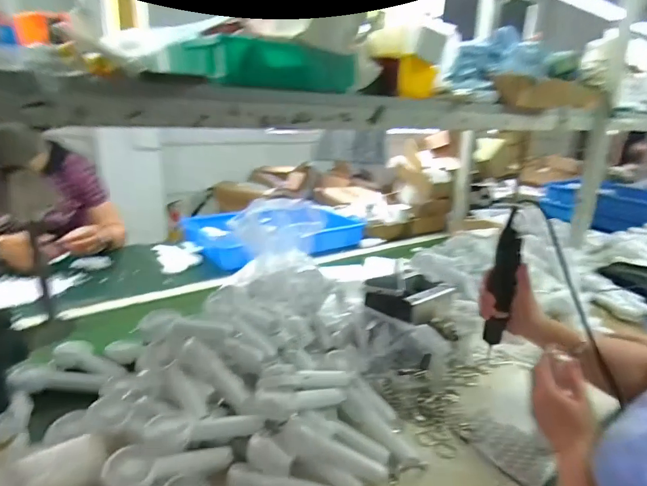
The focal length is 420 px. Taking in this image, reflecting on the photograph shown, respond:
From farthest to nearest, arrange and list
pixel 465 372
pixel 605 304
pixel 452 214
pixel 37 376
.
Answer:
pixel 452 214
pixel 605 304
pixel 465 372
pixel 37 376

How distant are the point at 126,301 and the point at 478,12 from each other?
4.733ft

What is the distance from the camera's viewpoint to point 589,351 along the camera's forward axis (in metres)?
0.66

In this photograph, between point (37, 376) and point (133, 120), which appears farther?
point (37, 376)

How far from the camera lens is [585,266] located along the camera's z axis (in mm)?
1230

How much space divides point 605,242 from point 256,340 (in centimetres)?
142.7

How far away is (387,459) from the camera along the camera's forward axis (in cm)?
57.5

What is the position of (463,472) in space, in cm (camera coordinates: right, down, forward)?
(19.7, 32.2, 58.7)

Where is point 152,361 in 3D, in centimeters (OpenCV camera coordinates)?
(-25.5, 17.7, 62.1)

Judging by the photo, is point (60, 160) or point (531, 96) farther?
point (60, 160)

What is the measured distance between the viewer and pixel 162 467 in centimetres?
50.5

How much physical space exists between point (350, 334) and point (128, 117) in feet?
1.72

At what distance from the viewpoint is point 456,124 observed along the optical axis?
90.4cm

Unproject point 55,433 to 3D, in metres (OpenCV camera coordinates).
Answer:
(-0.377, 0.268, 0.587)

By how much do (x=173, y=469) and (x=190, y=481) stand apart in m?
0.03

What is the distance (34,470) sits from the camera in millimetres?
498

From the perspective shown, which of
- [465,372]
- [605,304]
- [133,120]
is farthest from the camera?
[605,304]

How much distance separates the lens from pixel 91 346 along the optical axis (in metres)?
0.81

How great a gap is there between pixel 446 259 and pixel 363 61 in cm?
61.2

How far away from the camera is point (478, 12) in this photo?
4.739 feet

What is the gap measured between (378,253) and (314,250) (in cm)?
28.4

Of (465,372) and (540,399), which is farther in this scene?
(465,372)

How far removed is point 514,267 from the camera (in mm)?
670
